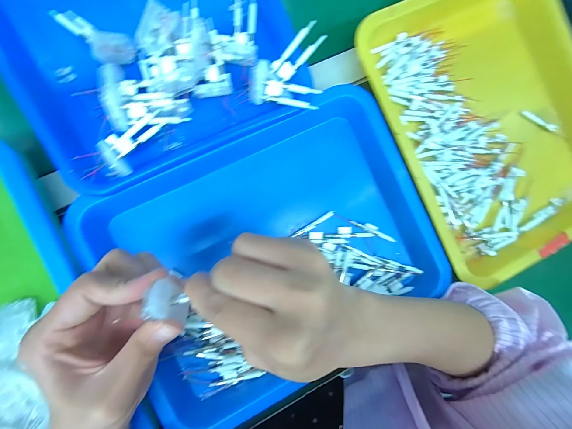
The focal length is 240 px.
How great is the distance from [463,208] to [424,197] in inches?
2.65

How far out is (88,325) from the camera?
0.14 metres

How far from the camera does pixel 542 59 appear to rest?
317 mm

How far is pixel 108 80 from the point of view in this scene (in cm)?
21.9

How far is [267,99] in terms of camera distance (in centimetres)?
24.3

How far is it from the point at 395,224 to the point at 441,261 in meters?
0.06

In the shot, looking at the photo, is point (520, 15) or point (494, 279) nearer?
point (494, 279)

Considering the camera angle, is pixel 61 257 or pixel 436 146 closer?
pixel 61 257

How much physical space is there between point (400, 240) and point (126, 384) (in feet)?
0.93

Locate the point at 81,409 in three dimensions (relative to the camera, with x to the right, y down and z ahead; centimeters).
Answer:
(-10.4, 9.9, 12.4)

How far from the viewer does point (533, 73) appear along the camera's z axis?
326mm

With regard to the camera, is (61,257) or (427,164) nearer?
(61,257)

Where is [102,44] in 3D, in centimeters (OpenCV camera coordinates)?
(-16.1, -14.9, 21.2)

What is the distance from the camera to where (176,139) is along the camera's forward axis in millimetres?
251

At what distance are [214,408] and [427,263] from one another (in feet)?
0.91

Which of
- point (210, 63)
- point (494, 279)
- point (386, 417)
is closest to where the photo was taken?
point (386, 417)

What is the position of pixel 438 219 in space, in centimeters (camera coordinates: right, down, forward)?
(17.0, 0.5, 27.1)

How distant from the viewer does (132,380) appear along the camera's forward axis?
13.1 centimetres

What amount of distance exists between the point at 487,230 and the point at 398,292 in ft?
0.46

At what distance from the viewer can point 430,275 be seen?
0.28 m

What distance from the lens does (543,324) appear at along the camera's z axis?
212 mm

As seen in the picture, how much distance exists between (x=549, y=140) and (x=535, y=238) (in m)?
0.14

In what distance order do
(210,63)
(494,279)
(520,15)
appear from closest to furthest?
(210,63) < (494,279) < (520,15)
